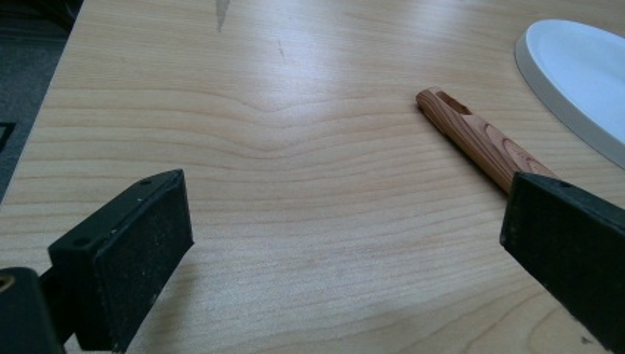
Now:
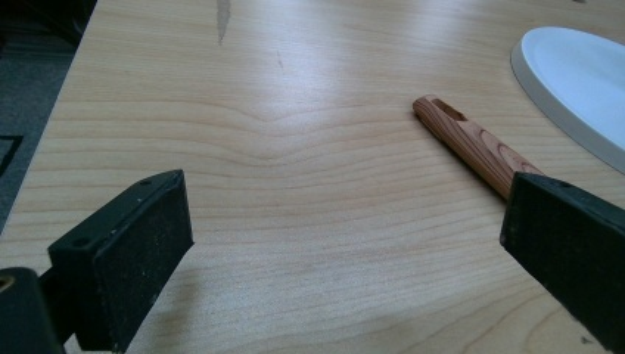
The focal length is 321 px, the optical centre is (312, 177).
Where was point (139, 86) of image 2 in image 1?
[135, 73]
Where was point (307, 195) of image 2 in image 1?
[309, 188]
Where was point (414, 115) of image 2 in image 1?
[418, 108]
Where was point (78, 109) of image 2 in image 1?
[72, 97]
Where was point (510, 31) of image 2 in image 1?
[514, 23]
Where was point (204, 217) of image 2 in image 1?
[203, 210]
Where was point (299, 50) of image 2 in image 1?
[301, 39]
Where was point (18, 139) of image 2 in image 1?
[10, 126]
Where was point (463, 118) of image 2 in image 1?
[467, 112]
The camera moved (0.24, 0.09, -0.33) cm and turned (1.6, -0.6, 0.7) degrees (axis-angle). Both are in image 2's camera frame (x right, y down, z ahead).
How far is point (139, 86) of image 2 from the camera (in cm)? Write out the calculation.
In image 1: (135, 73)
Lens distortion: small
Without the rotation = (135, 73) rotated by (-1.6, 0.6, -0.7) degrees = (140, 85)
Shift in x = 140 - 139 = 1 px, too small to triangulate
Estimated depth: about 15.6 cm
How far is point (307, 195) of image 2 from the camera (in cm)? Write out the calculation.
In image 1: (309, 188)
Lens distortion: small
Without the rotation = (309, 188) rotated by (-1.6, 0.6, -0.7) degrees = (313, 197)
Shift in x = 313 - 307 = 6 px, too small to triangulate
Estimated depth: about 13.7 cm
